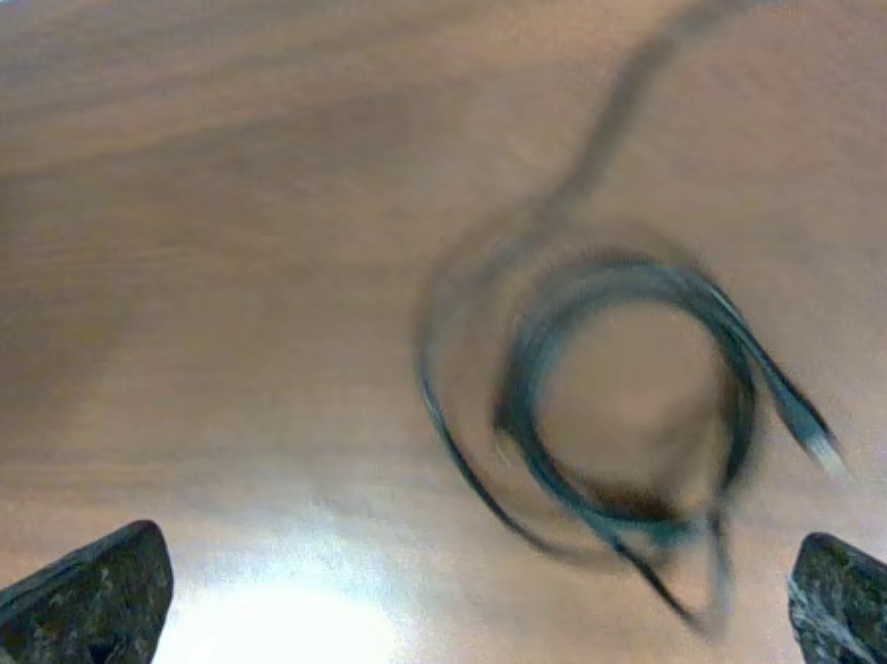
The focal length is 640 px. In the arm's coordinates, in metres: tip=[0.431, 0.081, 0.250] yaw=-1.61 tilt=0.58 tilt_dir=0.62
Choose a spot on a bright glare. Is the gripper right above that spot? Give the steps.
Bright glare: pixel (261, 637)
Spot straight below the gripper: (669, 413)
Offset right in the picture ≈ -0.273 m
Offset up in the picture ≈ -0.169 m
Picture right, in the arm's axes = (cos(yaw), sin(yaw)) = (cos(-1.61), sin(-1.61)) = (-0.039, -0.999)
Picture up, in the arm's axes = (-sin(yaw), cos(yaw)) = (0.999, -0.039)
Move = offset right · picture right + offset up · picture up = -0.273 · (-0.039, -0.999) + (-0.169) · (0.999, -0.039) = (-0.158, 0.279) m
Goal = tip + move = (0.431, 0.081) + (-0.158, 0.279) = (0.273, 0.360) m
Distance to move = √((-0.158)² + 0.279²) = 0.321 m
Lined up (within 0.02 m)? 0.321 ≥ 0.02, so no
